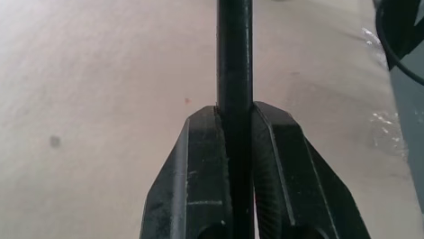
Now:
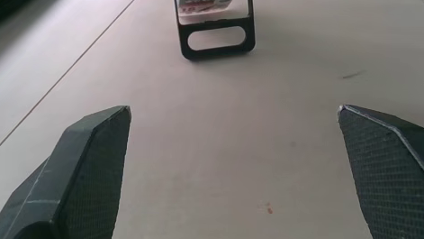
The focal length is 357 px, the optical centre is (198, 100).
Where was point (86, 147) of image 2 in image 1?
on the gripper
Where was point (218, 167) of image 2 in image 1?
[147, 62]
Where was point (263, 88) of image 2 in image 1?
[203, 2]
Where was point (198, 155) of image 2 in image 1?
[128, 48]
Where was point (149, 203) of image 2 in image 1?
[70, 83]
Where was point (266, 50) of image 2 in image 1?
out of view
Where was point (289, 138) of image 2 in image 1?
hidden
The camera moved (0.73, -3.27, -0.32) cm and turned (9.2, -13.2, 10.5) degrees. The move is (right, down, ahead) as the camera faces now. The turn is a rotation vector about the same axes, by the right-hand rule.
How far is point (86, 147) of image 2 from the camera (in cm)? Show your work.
Match in image 1: it moves with the camera, so can't triangulate
Depth ≈ 7.1 cm
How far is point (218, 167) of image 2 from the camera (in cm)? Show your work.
Match in image 1: (147, 62)
Lens distortion: small
With the camera's turn undone = (147, 62) rotated by (-9.2, 13.2, -10.5) degrees = (229, 122)
Shift in y = 122 - 167 = -45 px
Pixels from centre = 122 - 100 = 22 px
Depth = (focal length · move down - pixels from centre · move ahead) / shift = (357 · (-3.27) - 22 · (-0.32)) / (-45) = (-1167.39 - (-7.04)) / (-45) = -1160.35 / (-45) = 25.8 cm
